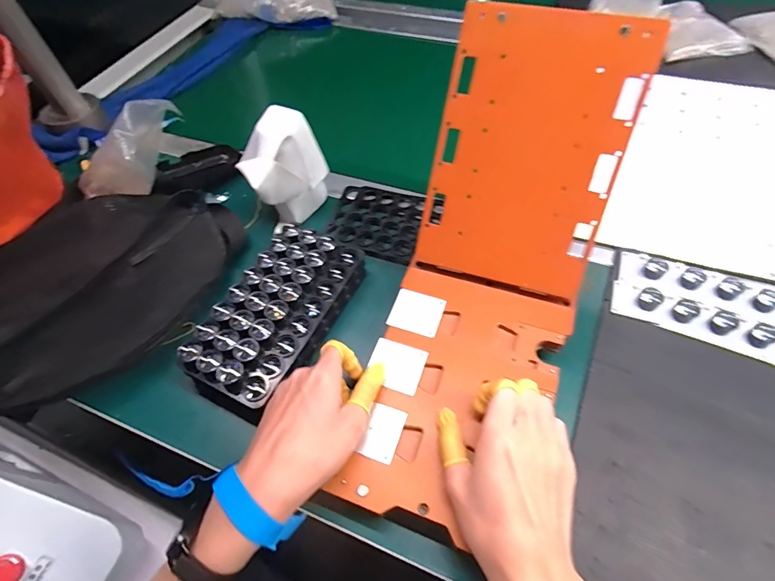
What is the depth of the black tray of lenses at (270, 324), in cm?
41.3
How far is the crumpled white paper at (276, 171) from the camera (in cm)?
49.0
